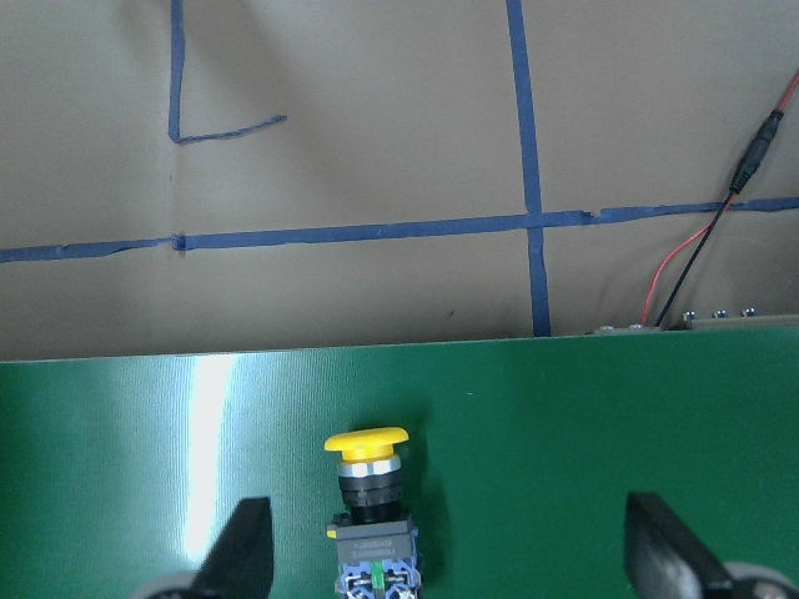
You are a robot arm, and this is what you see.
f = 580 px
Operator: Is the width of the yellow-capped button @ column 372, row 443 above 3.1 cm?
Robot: Nope
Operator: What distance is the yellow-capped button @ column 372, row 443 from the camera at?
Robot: 27 cm
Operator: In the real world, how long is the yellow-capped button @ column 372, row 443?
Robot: 4 cm
